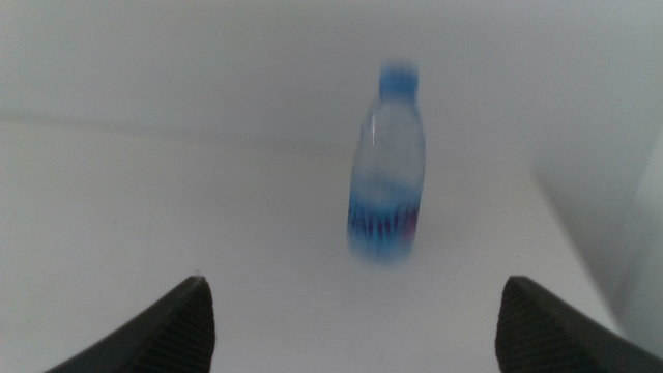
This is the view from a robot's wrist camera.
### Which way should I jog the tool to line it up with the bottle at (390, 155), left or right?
Right.

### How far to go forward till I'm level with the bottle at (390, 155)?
0.262m.

